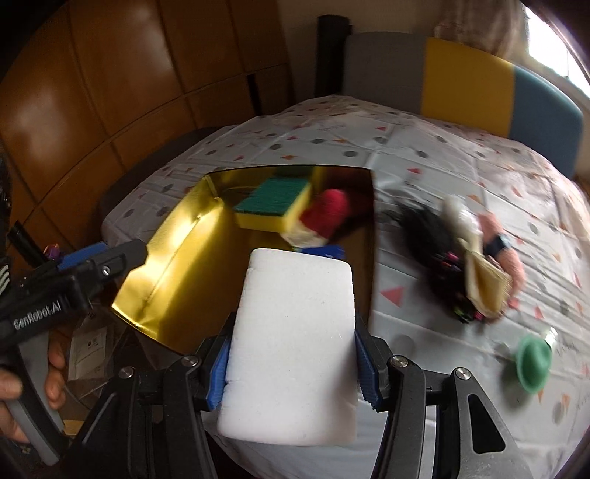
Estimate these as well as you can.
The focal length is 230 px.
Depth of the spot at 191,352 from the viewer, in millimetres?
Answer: 208 millimetres
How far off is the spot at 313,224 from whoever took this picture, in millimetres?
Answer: 266 millimetres
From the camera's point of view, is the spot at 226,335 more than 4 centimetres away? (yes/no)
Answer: Yes
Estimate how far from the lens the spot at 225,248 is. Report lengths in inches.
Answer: 12 inches
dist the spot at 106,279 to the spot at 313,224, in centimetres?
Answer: 22 centimetres
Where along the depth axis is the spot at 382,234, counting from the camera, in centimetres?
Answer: 27 centimetres
